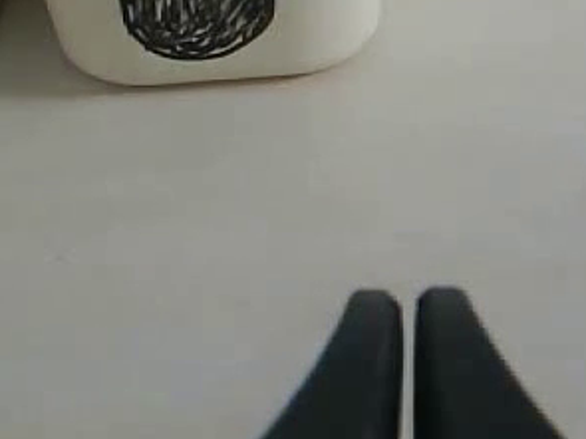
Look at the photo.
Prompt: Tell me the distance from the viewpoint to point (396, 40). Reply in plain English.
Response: 49.3 cm, roughly.

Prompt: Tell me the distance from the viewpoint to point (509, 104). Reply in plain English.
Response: 44.5 cm, roughly.

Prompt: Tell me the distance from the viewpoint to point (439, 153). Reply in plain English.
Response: 42.2 cm, roughly.

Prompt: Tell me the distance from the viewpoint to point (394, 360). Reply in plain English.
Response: 10.0 cm, roughly.

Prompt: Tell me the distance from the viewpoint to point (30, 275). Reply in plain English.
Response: 39.0 cm, roughly.

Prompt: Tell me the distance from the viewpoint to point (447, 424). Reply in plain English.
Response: 8.7 cm, roughly.

